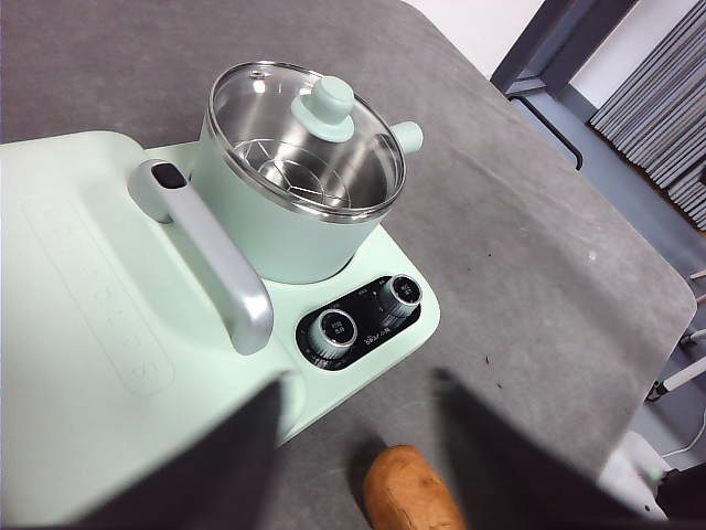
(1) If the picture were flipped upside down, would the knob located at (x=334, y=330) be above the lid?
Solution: yes
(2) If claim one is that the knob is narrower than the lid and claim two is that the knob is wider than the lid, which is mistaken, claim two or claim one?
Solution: claim two
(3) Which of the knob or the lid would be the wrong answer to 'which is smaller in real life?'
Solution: the lid
